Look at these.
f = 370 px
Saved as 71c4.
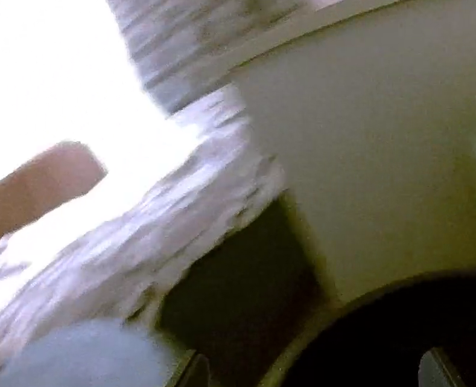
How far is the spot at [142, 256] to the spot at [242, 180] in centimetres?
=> My estimate is 38.4cm.
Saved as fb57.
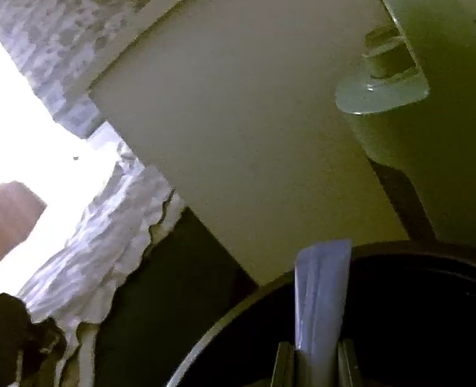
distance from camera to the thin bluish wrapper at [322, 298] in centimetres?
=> 12.4cm from the camera.
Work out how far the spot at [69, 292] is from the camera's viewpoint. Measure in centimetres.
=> About 73.8cm from the camera.
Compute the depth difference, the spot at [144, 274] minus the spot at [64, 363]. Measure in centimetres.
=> My estimate is 21.0cm.
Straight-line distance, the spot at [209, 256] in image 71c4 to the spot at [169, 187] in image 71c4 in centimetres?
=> About 90.9cm.
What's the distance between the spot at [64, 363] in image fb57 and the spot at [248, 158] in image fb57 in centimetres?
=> Estimated: 51.6cm.
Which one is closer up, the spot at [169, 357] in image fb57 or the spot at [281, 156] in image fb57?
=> Going with the spot at [281, 156] in image fb57.
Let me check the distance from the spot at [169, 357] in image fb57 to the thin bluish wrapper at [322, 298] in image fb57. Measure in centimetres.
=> Approximately 73.6cm.
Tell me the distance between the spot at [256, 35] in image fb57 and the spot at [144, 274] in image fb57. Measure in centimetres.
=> Just about 59.6cm.
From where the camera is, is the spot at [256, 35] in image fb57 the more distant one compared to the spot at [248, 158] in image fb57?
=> nope
